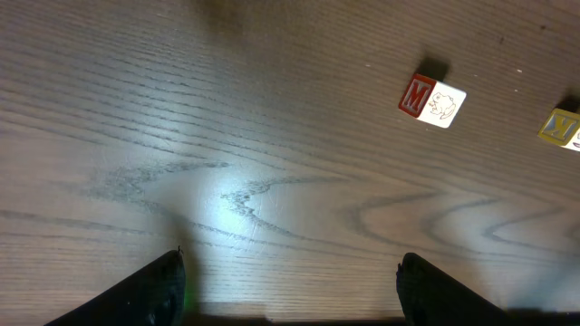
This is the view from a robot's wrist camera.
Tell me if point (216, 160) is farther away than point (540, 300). no
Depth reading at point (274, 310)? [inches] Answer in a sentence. It's roughly 13.0 in from the lens.
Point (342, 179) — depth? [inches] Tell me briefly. 10.5 in.
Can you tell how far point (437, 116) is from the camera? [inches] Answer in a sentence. I'd say 8.7 in.
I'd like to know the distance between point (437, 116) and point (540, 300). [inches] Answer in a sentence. My estimate is 17.8 in.
